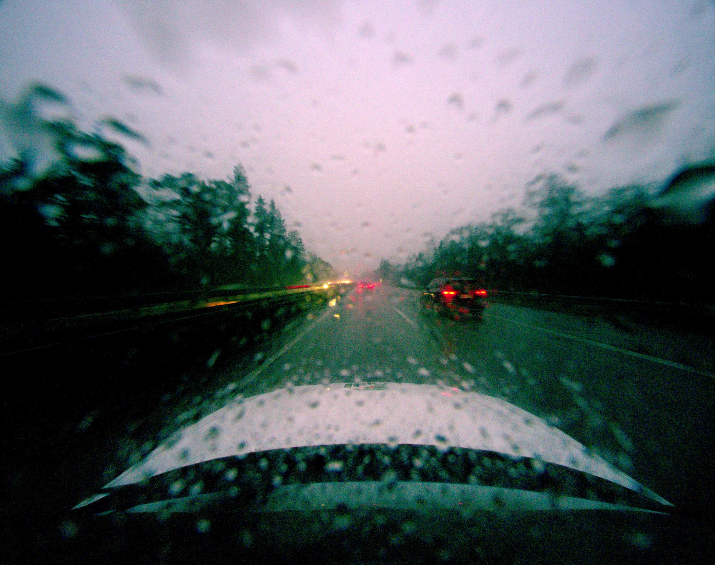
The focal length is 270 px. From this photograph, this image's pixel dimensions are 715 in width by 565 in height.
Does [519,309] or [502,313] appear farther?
[502,313]

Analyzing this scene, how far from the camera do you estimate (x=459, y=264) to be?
9.35 metres

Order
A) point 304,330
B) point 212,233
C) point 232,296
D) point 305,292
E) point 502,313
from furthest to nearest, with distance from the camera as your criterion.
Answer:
point 212,233, point 305,292, point 502,313, point 304,330, point 232,296

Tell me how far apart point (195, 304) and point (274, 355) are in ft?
8.60

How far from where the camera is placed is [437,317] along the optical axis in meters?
9.41

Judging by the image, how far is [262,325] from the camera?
7777 millimetres

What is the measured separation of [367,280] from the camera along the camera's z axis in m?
29.7

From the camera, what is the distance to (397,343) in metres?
6.44

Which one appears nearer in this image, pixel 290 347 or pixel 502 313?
pixel 290 347

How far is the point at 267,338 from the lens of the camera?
7.41m

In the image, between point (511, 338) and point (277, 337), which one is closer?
point (277, 337)

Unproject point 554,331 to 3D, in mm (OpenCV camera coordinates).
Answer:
(5579, 1457, 7759)

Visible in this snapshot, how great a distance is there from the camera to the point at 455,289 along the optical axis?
9.31 meters

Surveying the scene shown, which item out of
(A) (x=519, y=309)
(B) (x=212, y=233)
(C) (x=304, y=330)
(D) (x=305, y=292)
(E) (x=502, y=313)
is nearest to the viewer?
(A) (x=519, y=309)

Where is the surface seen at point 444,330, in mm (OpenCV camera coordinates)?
(2810, 1680, 9190)

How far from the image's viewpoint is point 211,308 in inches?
284

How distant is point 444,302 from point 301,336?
16.5 ft

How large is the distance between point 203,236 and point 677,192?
54.7m

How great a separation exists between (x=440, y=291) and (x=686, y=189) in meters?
18.6

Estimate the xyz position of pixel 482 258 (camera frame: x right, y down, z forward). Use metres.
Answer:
(4.11, -0.76, 9.18)

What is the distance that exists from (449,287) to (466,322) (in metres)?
1.28

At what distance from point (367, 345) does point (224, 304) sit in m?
4.51

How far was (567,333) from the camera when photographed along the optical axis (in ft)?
24.5
